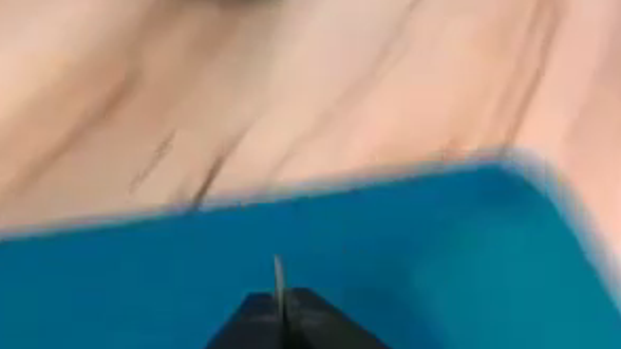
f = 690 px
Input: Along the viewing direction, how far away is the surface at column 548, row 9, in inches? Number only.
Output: 15.8
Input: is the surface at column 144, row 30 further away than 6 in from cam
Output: yes
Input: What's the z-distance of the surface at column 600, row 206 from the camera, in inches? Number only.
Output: 12.8
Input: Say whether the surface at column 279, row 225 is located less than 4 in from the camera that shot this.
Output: no
